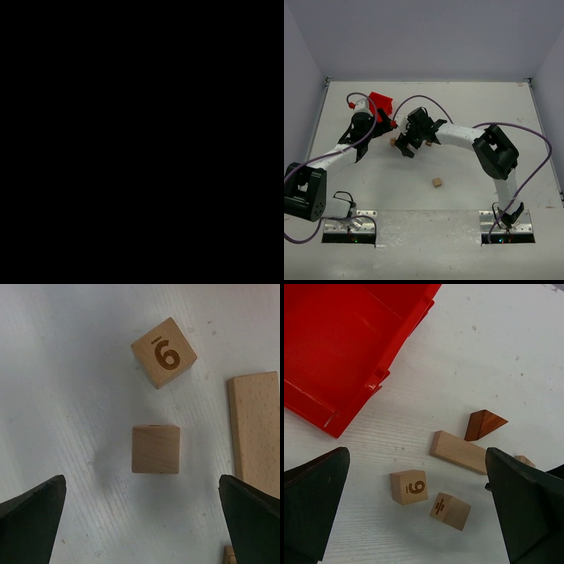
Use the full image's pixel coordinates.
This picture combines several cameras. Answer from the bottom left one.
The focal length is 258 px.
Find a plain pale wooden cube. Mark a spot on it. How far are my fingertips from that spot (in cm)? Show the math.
Where the fingertips would meet: pixel (143, 475), depth ≈ 14.9 cm
Plain pale wooden cube: pixel (155, 449), depth ≈ 16.2 cm
Forward = object depth - fingertip depth = 16.2 - 14.9 = 1.3 cm
Right of the fingertips ≈ 0.7 cm
Down from the fingertips ≈ -1.5 cm
Total distance = √(forward² + right² + down²) = √(1.3² + 0.7² + (-1.5)²) = 2.1 cm
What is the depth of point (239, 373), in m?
0.183
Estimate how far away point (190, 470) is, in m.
0.191
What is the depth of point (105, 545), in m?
0.200
